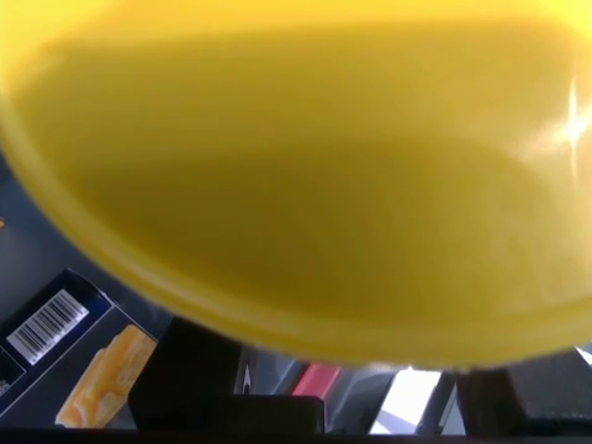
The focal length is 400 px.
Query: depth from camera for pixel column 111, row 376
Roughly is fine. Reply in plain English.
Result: Seen from the camera, pixel column 111, row 376 lies at a depth of 238 millimeters.
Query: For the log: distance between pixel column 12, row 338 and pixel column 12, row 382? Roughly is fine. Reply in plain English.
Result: The segment joining pixel column 12, row 338 and pixel column 12, row 382 has a length of 21 millimeters.
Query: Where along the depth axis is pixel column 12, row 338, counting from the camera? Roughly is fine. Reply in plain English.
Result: Pixel column 12, row 338 appears at a camera distance of 199 millimeters.
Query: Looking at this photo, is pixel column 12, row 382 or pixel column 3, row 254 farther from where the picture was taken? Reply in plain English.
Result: Of pixel column 12, row 382 and pixel column 3, row 254, the one farther from the camera is pixel column 3, row 254.
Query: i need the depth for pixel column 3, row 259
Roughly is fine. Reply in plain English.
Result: The photo places pixel column 3, row 259 at a depth of 312 millimeters.
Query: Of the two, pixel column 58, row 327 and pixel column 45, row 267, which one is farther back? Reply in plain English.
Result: For pixel column 58, row 327 versus pixel column 45, row 267, the deeper object is pixel column 45, row 267.
